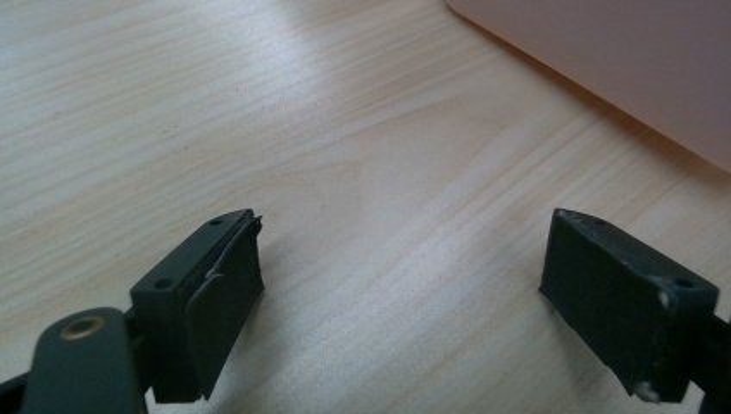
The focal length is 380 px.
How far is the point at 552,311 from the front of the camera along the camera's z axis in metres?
0.101

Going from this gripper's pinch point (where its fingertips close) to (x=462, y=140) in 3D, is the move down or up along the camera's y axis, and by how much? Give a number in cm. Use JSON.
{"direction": "up", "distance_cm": 3.0}

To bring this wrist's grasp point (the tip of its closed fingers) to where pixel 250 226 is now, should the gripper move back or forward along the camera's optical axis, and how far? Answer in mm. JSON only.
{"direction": "back", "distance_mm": 28}

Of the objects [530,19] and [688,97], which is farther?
[530,19]

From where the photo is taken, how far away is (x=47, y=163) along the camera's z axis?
0.402ft

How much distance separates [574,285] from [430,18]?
12.9cm

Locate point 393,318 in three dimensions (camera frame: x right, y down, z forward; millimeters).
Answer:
(8, 30, 100)

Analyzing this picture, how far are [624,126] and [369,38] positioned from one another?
102 millimetres

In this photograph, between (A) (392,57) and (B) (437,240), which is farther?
(A) (392,57)

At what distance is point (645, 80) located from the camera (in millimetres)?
113

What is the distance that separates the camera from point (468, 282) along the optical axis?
0.345ft

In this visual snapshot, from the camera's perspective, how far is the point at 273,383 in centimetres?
9.2

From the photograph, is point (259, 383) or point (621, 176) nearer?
point (259, 383)

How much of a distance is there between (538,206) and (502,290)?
0.103ft

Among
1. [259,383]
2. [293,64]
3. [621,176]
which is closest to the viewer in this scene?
[259,383]

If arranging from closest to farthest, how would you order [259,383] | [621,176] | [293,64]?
[259,383], [621,176], [293,64]

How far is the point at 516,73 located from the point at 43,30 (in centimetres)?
19.3

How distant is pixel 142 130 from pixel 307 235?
73 millimetres

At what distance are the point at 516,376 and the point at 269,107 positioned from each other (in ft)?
0.376

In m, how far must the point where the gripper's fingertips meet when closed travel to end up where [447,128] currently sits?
0.044

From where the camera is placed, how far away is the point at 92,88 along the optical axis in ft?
0.455

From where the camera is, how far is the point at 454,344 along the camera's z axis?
0.097 metres

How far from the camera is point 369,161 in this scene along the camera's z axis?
12.4 centimetres

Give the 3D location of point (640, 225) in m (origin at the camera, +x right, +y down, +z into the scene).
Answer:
(0.084, 0.005, 0.114)

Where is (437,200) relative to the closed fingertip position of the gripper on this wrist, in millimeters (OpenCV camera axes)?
(13, -9, 4)

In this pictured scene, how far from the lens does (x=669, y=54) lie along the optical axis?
0.105 meters

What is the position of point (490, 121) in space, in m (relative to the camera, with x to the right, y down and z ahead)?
(0.044, -0.031, 0.133)
